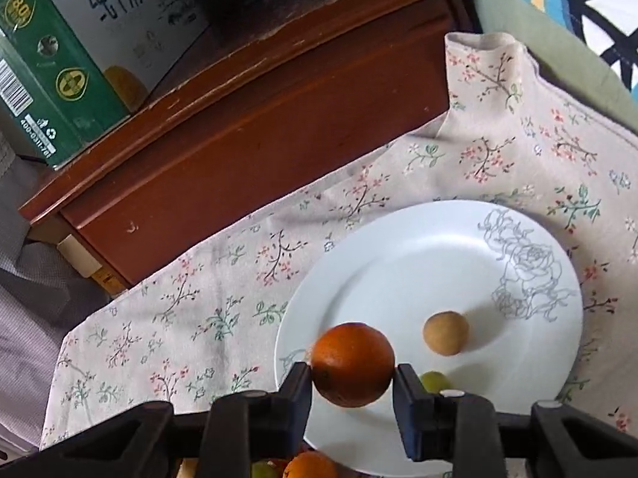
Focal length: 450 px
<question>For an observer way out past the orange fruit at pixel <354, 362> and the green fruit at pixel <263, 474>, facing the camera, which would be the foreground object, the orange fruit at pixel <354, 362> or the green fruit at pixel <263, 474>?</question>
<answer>the green fruit</answer>
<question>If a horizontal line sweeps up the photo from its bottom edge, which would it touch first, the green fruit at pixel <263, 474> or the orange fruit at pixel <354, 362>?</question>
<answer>the green fruit</answer>
